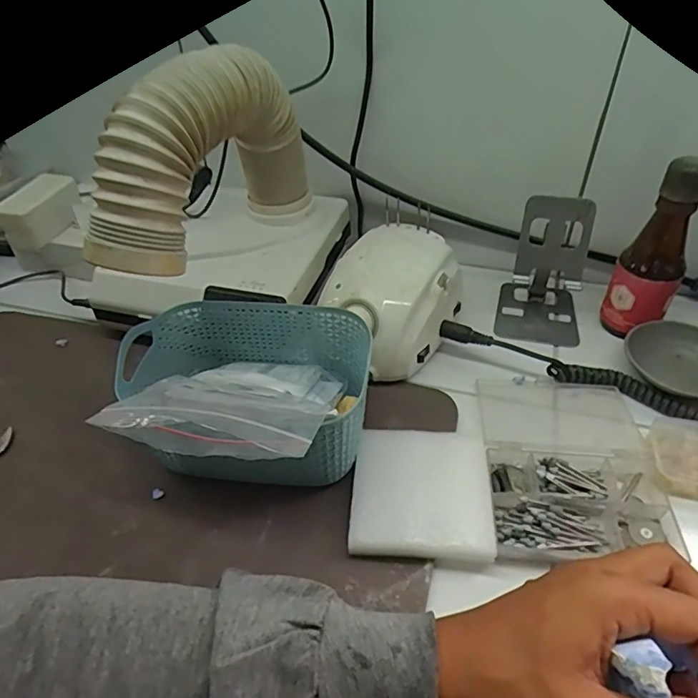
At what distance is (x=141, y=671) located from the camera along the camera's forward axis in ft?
0.786

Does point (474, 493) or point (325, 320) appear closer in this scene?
point (474, 493)

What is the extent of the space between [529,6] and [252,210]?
1.084 feet

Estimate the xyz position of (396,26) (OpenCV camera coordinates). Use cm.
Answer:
(4.2, -28.4, 46.2)

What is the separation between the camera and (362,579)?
1.094ft

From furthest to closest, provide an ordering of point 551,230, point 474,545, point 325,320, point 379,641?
point 551,230 → point 325,320 → point 474,545 → point 379,641

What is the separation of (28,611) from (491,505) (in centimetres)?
26.5

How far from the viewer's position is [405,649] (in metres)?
0.249

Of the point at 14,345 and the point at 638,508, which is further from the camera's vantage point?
the point at 14,345

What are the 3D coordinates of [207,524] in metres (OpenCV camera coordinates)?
(-0.098, 0.122, 0.366)

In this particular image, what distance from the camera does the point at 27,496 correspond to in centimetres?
40.7

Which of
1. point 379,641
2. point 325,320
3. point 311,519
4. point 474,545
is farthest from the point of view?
point 325,320

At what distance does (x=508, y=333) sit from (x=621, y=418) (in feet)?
0.420

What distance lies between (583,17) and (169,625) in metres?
0.630

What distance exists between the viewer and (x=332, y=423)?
0.319 m

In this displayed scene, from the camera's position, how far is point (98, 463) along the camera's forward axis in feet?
1.361

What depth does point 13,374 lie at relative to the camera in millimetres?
471

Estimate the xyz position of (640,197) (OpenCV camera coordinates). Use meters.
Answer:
(0.288, -0.149, 0.519)

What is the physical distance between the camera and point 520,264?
486mm

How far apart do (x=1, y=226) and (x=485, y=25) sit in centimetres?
56.9

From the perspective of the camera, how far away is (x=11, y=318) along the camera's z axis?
0.570m

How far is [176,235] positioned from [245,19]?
0.255 meters

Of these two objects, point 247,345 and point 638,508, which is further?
point 247,345
